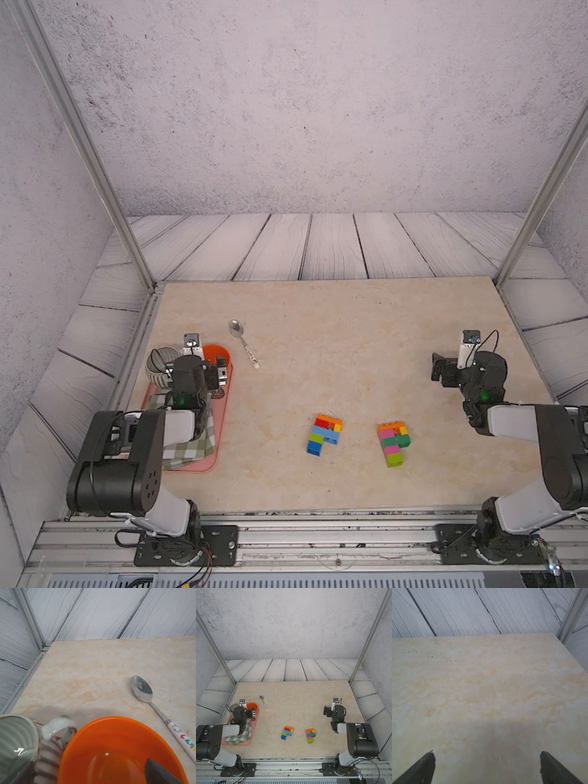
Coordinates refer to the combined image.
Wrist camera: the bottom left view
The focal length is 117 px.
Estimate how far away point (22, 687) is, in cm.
29.7
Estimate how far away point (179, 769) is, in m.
0.100
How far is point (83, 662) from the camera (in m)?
0.320
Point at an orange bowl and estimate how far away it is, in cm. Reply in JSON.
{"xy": [105, 750], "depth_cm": 15.6}
